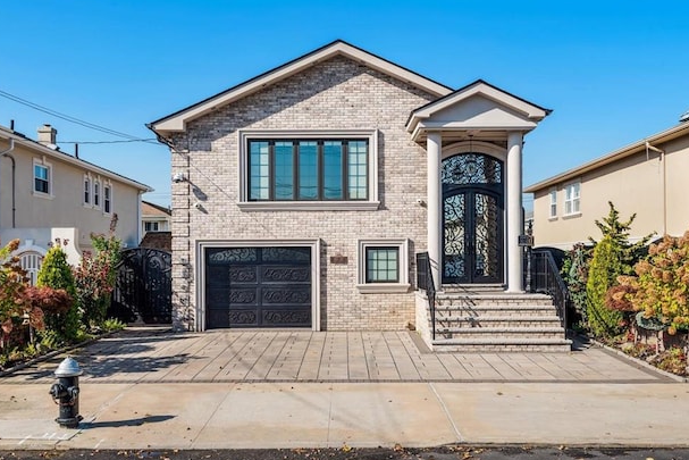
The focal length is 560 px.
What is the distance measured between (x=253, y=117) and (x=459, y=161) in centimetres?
519

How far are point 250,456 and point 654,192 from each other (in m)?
14.3

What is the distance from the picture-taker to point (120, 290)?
49.5 feet

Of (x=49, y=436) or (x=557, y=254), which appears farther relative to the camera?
(x=557, y=254)

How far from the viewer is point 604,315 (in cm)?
1194

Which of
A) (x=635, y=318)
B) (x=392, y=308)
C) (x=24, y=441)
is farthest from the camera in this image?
(x=392, y=308)

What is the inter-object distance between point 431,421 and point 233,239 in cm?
822

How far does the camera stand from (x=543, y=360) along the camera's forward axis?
1015 cm

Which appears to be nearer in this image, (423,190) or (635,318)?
(635,318)

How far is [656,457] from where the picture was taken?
5732mm

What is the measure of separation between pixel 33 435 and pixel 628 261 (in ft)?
37.3

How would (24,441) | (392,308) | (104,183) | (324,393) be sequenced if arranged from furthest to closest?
(104,183)
(392,308)
(324,393)
(24,441)

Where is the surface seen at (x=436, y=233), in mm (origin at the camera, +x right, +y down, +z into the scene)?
(2100, 76, 12783)

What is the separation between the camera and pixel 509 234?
1272 centimetres

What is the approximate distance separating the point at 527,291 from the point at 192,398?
8.00m

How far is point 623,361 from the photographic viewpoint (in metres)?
10.0

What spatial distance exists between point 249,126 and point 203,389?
290 inches

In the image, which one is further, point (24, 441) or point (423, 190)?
point (423, 190)

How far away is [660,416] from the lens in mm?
6932

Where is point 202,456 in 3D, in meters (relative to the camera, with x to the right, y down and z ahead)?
(-1.47, 2.34, 5.82)

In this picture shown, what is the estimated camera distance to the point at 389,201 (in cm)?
1370

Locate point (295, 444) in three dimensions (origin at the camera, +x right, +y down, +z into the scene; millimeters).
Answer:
(-526, 2313, 6055)

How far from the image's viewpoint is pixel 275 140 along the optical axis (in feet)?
45.5
